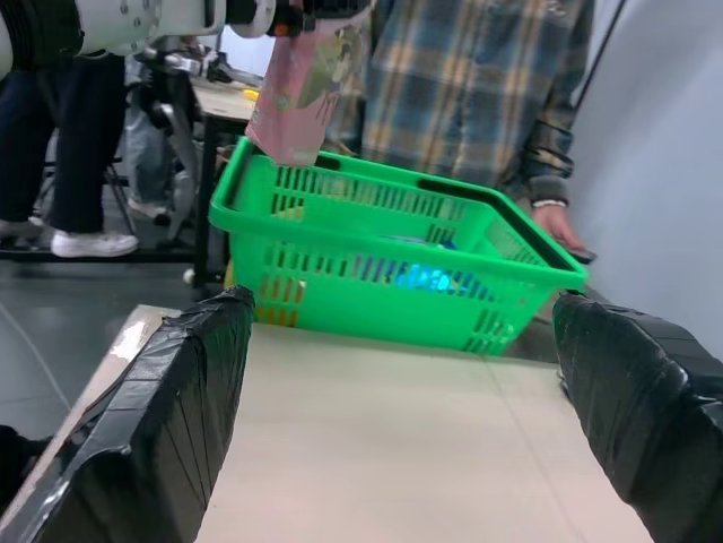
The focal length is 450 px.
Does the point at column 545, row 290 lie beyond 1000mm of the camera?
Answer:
No.
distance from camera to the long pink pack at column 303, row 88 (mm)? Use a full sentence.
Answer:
The depth of the long pink pack at column 303, row 88 is 436mm.
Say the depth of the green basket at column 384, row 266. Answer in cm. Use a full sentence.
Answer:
Along the camera's viewing axis, the green basket at column 384, row 266 is 48cm out.
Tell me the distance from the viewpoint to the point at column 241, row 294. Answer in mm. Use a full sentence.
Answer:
The point at column 241, row 294 has a depth from the camera of 102mm.
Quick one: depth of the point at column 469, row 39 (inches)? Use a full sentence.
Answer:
Looking through the camera, the point at column 469, row 39 is about 31in away.
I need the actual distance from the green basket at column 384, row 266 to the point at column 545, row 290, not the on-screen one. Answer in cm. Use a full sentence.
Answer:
The straight-line distance between the green basket at column 384, row 266 and the point at column 545, row 290 is 18cm.
